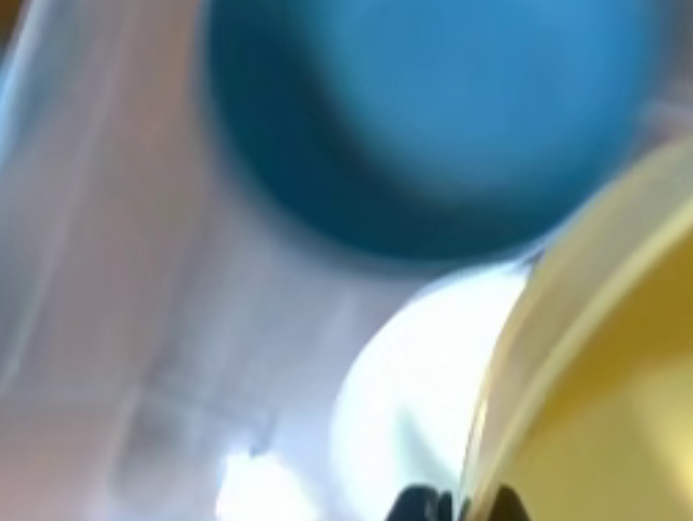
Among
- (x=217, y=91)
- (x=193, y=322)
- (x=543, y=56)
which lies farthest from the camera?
(x=193, y=322)

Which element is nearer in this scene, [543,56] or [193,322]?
[543,56]

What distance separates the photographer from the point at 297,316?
427 mm

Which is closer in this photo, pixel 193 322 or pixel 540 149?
pixel 540 149

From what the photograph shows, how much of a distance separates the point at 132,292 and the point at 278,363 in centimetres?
8.5

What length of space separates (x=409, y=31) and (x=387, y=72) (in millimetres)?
19

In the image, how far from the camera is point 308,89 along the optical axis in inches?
13.96

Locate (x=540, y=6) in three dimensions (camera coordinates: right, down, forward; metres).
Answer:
(0.079, -0.103, 0.352)

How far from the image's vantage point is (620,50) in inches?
12.84

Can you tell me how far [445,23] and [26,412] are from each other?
0.291 metres

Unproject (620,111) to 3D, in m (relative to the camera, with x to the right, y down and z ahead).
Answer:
(0.106, -0.058, 0.332)

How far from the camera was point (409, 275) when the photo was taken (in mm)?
322

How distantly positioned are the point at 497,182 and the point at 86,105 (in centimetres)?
22.3

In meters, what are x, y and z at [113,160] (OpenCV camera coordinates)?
(-0.115, -0.051, 0.460)

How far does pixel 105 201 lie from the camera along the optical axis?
462 mm

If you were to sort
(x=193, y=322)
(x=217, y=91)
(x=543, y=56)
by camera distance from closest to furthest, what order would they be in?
(x=217, y=91), (x=543, y=56), (x=193, y=322)

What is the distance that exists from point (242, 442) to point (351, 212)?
150 millimetres

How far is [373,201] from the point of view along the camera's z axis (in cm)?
35.5

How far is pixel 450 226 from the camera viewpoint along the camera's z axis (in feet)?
1.157

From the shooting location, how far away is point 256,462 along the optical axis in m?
0.435

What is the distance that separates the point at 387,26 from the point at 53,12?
200mm

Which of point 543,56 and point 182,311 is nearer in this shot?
point 543,56

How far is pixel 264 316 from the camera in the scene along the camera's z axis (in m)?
0.433
